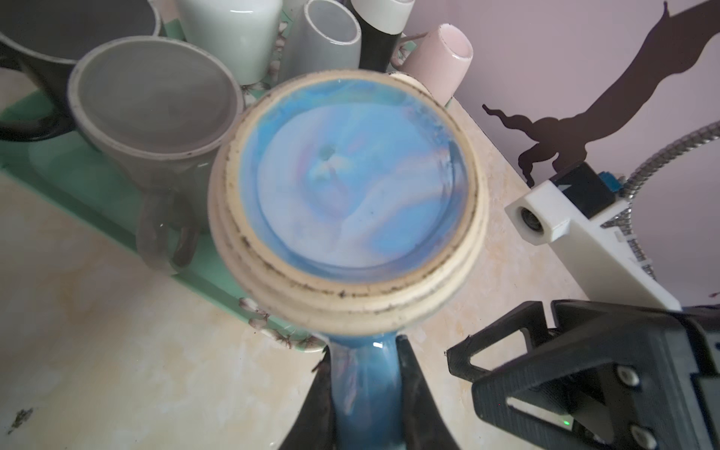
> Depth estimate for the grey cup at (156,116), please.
Approximately 13.2 centimeters.
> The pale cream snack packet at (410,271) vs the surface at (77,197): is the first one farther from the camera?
I can't answer that: there isn't a pale cream snack packet in the photo.
